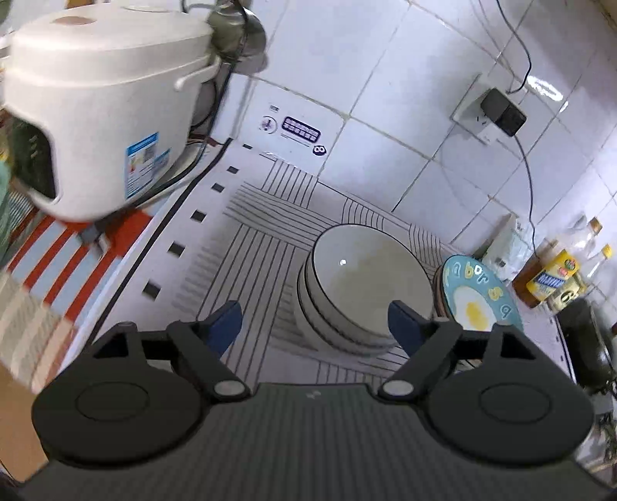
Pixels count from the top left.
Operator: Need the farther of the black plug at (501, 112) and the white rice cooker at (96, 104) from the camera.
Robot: The black plug
